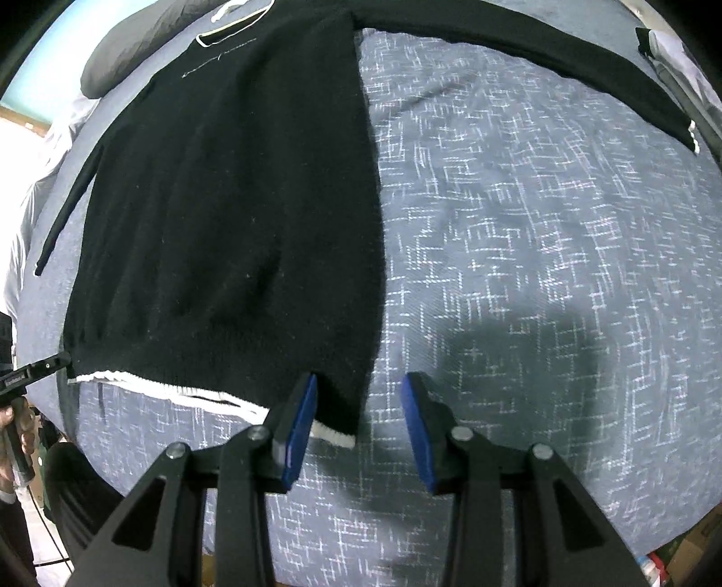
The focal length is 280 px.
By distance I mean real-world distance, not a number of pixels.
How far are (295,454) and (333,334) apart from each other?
0.062 m

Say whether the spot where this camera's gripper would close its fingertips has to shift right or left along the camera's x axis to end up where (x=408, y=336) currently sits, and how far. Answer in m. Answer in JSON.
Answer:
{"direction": "right", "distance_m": 0.022}

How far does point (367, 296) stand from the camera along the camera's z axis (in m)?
0.131

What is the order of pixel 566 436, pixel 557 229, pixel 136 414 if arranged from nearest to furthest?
pixel 566 436
pixel 557 229
pixel 136 414

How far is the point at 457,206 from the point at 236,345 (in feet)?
0.455

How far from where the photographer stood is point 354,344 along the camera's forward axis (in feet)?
0.417

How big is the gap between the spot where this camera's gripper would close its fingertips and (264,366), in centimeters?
4.8

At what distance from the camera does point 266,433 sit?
7.8cm

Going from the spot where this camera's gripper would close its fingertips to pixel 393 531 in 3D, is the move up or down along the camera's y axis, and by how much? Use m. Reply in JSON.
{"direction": "down", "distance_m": 0.075}

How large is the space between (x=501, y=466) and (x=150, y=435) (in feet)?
0.750

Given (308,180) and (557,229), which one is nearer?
(557,229)

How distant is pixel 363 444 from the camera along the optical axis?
4.67 inches

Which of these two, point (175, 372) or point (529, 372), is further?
point (175, 372)

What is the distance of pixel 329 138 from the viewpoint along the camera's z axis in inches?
6.04

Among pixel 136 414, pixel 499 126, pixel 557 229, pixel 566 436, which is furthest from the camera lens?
pixel 136 414

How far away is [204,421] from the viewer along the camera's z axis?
0.468 ft

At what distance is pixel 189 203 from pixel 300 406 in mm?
174

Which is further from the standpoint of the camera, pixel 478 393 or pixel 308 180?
pixel 308 180

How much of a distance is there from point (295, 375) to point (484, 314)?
92mm

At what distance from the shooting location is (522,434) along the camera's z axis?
3.90 inches

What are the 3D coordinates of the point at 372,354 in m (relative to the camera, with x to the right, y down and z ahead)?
(0.007, 0.020, 0.126)

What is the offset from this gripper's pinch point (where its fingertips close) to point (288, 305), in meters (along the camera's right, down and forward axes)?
(-0.036, -0.039, 0.009)

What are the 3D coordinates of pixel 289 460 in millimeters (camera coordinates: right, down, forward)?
(-20, 44, 72)

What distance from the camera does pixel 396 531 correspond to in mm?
105

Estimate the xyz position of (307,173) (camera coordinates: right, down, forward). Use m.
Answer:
(-0.030, -0.081, 0.149)

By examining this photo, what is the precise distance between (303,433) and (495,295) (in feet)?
0.329

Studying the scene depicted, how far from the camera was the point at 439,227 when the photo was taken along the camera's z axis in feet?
0.435
